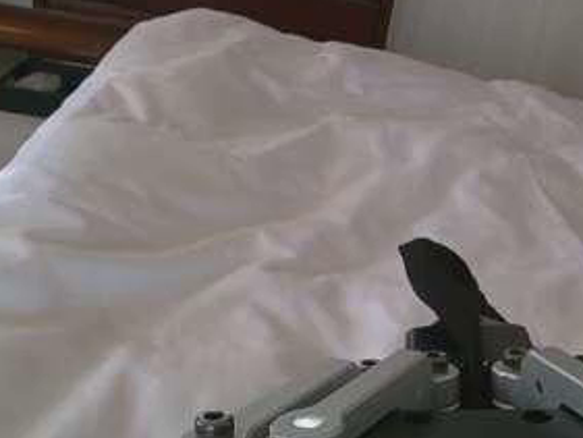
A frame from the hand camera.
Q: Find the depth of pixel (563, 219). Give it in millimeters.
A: Approximately 767 mm.
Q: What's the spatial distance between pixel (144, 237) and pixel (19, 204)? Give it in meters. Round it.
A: Close to 0.09 m.
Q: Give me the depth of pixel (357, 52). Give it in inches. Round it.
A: Roughly 49 in from the viewpoint.
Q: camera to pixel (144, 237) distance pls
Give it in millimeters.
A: 596 mm.
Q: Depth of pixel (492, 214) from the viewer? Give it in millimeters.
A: Maybe 752 mm.
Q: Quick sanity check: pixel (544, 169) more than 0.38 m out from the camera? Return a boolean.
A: True
